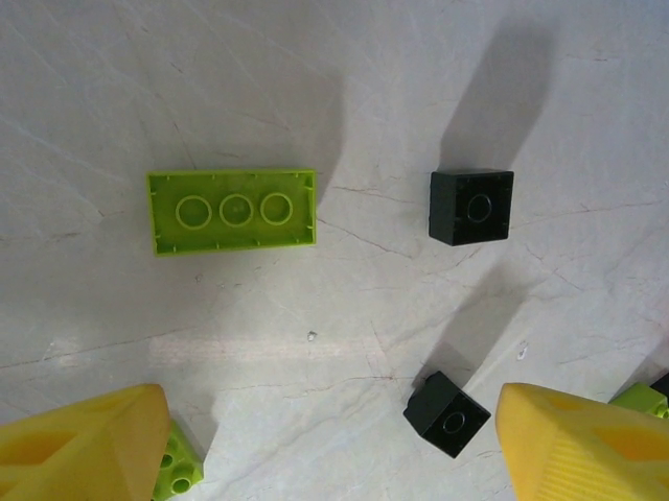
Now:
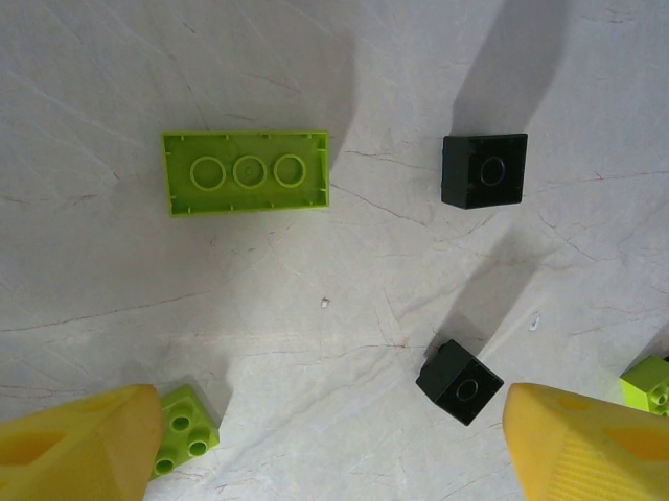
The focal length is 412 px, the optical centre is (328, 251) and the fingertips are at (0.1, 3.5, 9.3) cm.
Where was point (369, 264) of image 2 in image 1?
[356, 297]
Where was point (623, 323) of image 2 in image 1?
[610, 351]
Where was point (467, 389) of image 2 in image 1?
[454, 422]
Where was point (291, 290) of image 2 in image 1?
[277, 324]
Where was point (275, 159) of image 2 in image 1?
[262, 197]
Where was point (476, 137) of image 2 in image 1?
[463, 175]
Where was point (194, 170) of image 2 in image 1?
[180, 209]
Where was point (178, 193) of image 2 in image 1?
[163, 232]
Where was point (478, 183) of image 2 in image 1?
[465, 219]
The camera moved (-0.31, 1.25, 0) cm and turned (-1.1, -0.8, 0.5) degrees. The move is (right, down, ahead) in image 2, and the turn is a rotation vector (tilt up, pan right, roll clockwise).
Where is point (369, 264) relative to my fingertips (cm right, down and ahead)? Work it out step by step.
Match in image 1: (356, 297)
Lens distortion: small
With the camera's turn undone = (356, 297) rotated by (1.1, 0.8, -0.5) degrees = (362, 289)
Disparity in y = 289 - 264 = 25 px
Pixels from centre = 289 - 251 = 38 px
Depth = (focal length * move down - pixels from centre * move ahead) / disparity = (412 * 1.25 - 38 * 0) / 25 = (515 - 0) / 25 = 515 / 25 = 20.6 cm
Right of the camera = (x - centre x) * depth / focal length = (369 - 328) * 20.6 / 412 = 2.1 cm
Down from the camera = (y - centre y) * depth / focal length = (264 - 251) * 20.6 / 412 = 0.7 cm
Offset = (right, down, depth) - fingertips = (2.1, 0.7, 20.6) - (0.1, 3.5, 9.3) = (2.0, -2.8, 11.3) cm
Between the fingers? no
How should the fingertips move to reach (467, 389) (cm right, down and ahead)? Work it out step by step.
Match in image 1: (454, 422)
Lens distortion: small
With the camera's turn undone = (454, 422) rotated by (1.1, 0.8, -0.5) degrees = (461, 412)
Disparity in y = 412 - 389 = 23 px
Pixels from centre = 412 - 251 = 161 px
Depth = (focal length * move down - pixels from centre * move ahead) / disparity = (412 * 1.25 - 161 * 0) / 23 = (515 - 0) / 23 = 515 / 23 = 22.4 cm
Right of the camera = (x - centre x) * depth / focal length = (467 - 328) * 22.4 / 412 = 7.6 cm
Down from the camera = (y - centre y) * depth / focal length = (389 - 251) * 22.4 / 412 = 7.5 cm
Offset = (right, down, depth) - fingertips = (7.6, 7.5, 22.4) - (0.1, 3.5, 9.3) = (7.5, 4.0, 13.1) cm
Between the fingers? no
